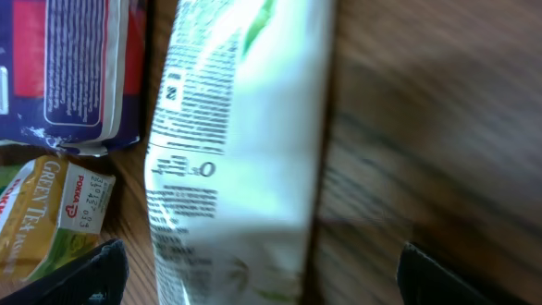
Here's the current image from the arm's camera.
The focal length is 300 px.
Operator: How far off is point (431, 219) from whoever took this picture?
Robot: 10.8 cm
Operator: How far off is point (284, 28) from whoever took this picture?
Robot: 9.3 cm
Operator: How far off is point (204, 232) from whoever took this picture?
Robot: 10.6 cm
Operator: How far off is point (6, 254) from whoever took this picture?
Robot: 11.6 cm
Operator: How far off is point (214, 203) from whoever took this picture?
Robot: 10.6 cm
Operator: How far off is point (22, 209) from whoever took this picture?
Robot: 12.3 cm
